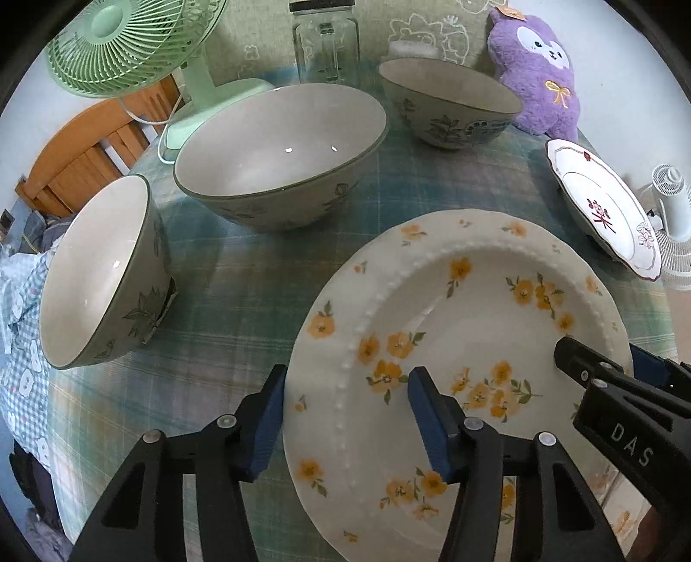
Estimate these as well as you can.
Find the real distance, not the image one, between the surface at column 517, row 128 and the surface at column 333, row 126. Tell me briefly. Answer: Best guess: 25.7 centimetres.
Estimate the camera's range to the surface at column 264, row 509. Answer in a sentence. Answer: I'd estimate 10.7 centimetres.
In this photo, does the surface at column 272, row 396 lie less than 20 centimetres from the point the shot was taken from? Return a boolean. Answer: true
